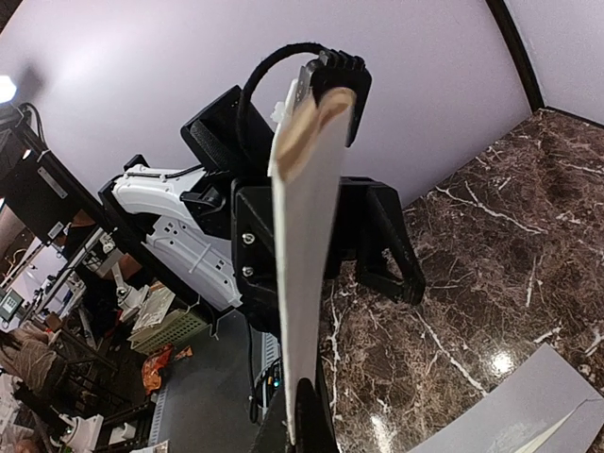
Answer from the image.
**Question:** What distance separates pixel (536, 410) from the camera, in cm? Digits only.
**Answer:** 24.7

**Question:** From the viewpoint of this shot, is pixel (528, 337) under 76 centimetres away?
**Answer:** Yes.

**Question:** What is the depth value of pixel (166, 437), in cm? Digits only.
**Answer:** 58.7

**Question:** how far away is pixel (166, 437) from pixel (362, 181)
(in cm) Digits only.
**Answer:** 71.2

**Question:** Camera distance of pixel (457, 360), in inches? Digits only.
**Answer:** 14.4

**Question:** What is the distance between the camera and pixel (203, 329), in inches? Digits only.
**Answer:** 32.9

